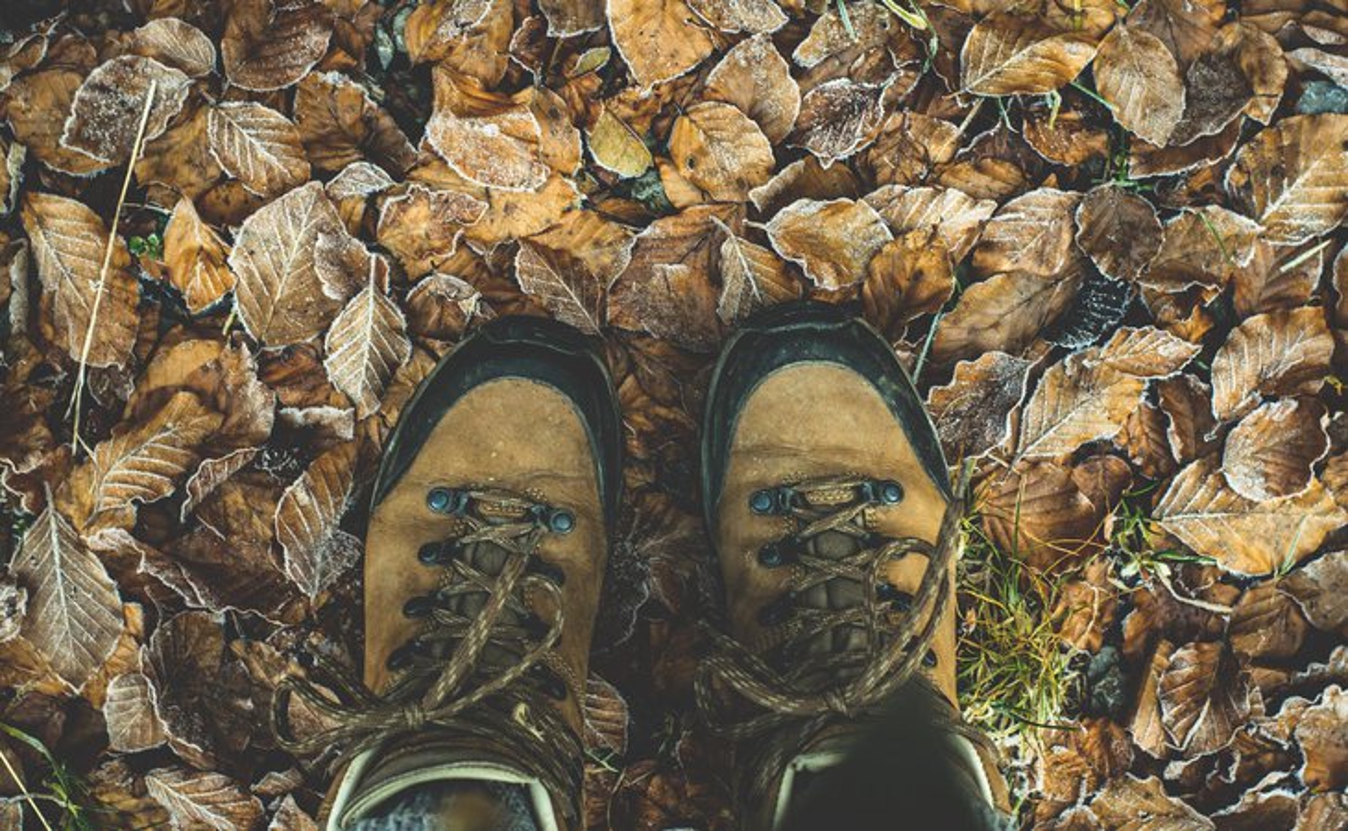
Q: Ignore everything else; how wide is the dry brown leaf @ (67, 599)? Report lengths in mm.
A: 40 mm
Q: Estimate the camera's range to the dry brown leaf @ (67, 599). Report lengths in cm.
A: 64.5 cm
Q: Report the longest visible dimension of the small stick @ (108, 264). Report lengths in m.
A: 0.170 m
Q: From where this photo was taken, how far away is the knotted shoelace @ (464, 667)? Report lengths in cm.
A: 57.8 cm
